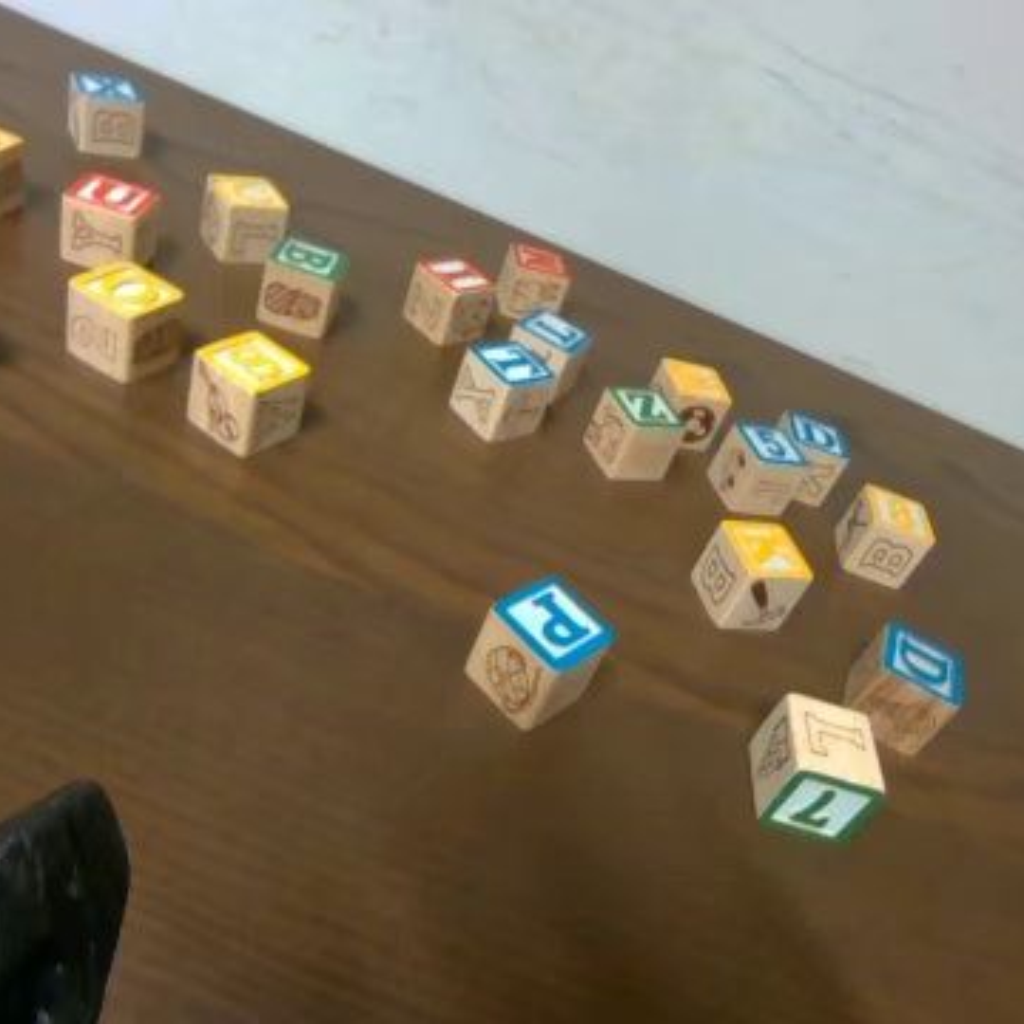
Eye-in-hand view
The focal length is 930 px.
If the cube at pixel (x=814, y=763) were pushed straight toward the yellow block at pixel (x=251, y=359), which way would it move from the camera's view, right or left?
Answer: left
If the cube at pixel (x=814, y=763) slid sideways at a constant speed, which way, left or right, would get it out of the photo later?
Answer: left
